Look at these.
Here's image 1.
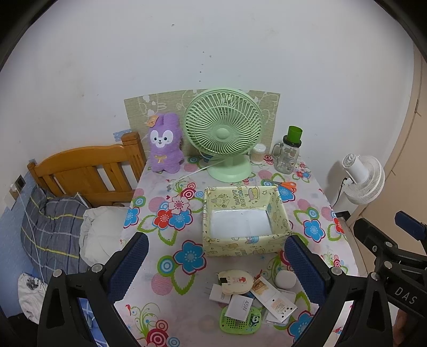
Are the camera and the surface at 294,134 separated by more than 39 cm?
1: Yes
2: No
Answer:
1
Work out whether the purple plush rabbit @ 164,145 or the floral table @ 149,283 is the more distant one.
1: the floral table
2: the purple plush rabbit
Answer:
2
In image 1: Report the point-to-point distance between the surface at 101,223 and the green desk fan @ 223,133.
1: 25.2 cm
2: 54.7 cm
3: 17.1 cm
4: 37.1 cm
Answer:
2
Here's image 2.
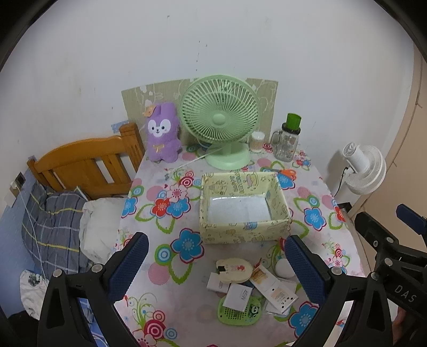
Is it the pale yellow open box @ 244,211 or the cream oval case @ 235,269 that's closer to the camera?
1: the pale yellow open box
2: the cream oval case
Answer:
2
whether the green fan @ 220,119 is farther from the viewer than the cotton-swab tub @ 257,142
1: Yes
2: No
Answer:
2
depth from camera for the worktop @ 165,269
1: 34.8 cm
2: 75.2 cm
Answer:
1
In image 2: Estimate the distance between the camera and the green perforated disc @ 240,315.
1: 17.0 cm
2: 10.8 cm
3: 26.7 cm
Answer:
3
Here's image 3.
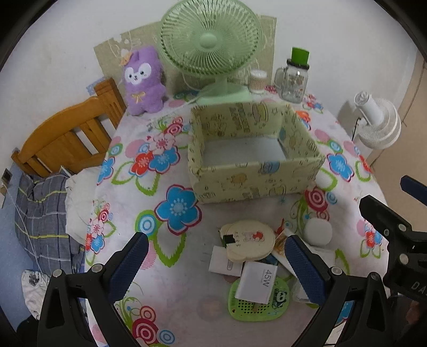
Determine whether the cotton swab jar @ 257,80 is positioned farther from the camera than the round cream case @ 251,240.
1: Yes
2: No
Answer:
1
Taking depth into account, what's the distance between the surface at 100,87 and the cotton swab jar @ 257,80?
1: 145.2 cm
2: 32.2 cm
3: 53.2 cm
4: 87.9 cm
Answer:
3
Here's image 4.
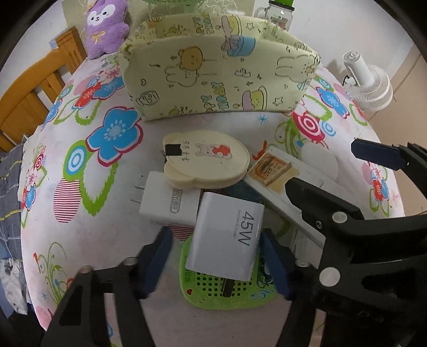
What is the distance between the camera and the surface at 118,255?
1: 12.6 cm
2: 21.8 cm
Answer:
1
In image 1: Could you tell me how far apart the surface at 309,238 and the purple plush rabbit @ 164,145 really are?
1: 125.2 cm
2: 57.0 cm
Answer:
2
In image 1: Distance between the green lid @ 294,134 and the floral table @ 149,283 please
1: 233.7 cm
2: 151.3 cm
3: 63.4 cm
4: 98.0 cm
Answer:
3
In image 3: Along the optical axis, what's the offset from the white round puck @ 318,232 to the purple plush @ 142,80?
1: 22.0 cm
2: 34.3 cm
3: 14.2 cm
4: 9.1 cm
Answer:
3
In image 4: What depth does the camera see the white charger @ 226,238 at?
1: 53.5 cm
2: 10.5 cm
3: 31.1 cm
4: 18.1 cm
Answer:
2
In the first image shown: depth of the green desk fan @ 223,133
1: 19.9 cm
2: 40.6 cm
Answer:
2
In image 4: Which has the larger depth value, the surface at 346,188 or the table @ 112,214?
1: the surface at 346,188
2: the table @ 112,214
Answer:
1
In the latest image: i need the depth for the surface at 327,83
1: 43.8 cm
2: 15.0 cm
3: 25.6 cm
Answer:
3
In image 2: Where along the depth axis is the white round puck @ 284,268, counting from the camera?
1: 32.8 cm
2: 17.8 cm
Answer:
1
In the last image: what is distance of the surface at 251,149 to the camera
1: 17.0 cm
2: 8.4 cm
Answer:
1
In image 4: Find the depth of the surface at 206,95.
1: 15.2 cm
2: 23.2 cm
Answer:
1
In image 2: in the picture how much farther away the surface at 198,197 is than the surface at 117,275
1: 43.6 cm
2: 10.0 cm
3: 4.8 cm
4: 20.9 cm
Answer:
1
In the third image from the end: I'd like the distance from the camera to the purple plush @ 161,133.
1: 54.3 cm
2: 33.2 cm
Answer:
1
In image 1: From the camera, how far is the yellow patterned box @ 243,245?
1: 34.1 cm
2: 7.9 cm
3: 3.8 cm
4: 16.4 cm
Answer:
1
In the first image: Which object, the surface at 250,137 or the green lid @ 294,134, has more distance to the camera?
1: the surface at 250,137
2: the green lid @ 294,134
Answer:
2
